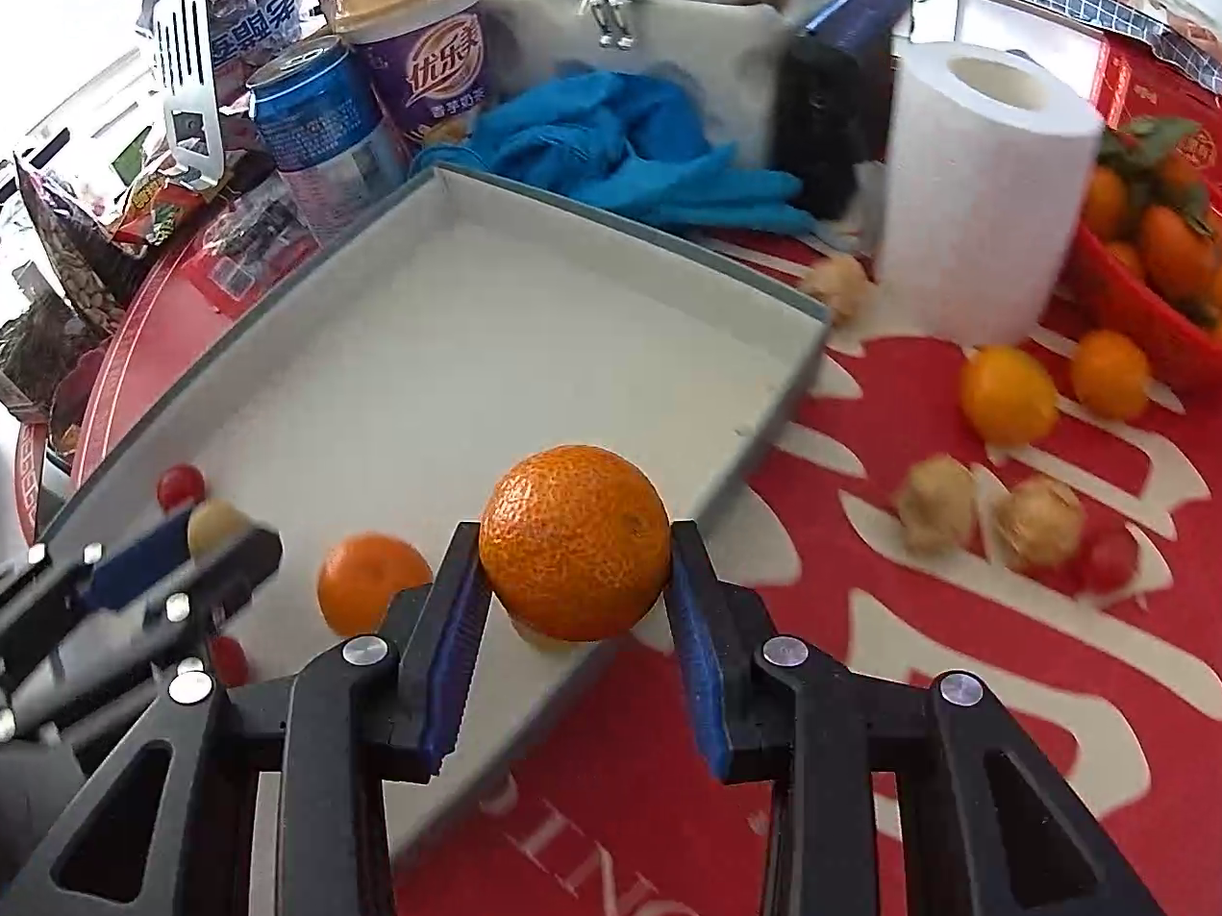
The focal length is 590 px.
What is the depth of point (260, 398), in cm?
24.4
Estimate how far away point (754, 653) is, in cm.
7.5
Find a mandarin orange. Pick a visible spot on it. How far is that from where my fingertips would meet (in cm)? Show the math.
Where the fingertips would meet: pixel (581, 550), depth ≈ 12.9 cm
Mandarin orange: pixel (574, 542), depth ≈ 9.5 cm
Forward = object depth - fingertip depth = 9.5 - 12.9 = -3.4 cm
Right of the fingertips ≈ -0.1 cm
Down from the fingertips ≈ -1.1 cm
Distance = √(forward² + right² + down²) = √((-3.4)² + (-0.1)² + (-1.1)²) = 3.6 cm
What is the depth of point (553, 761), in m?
0.141
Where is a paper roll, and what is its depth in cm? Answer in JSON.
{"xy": [981, 191], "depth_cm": 15.1}
